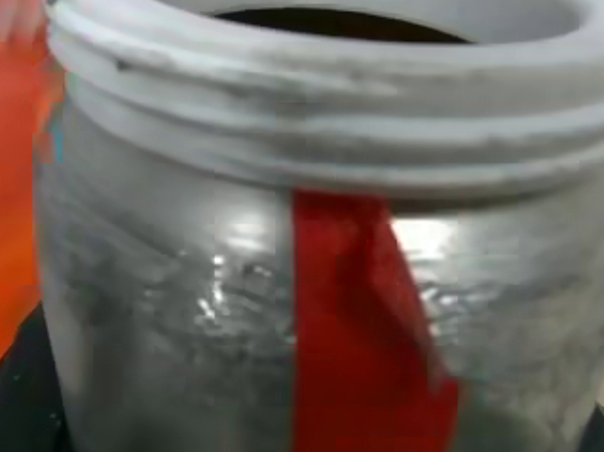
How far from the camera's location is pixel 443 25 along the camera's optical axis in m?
0.07

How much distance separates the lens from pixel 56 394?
0.07 m

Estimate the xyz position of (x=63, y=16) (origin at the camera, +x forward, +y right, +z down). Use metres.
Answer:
(0.056, -0.018, -0.016)

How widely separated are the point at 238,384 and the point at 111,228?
0.049 feet

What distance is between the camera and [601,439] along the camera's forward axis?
0.226 ft

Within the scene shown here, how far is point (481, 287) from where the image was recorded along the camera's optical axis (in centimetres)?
5.7

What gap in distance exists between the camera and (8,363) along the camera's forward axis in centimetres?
6.8

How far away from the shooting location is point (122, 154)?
0.06 meters

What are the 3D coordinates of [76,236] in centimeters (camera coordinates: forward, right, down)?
(5.6, -1.7, 0.1)

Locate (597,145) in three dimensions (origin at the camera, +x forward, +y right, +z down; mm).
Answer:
(60, 22, -6)

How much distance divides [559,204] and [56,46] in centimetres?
4.1

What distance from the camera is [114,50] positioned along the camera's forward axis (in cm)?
5.2

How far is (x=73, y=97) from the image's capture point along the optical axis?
0.188 feet

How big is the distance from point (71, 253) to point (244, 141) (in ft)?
0.05

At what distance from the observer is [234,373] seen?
5.3cm
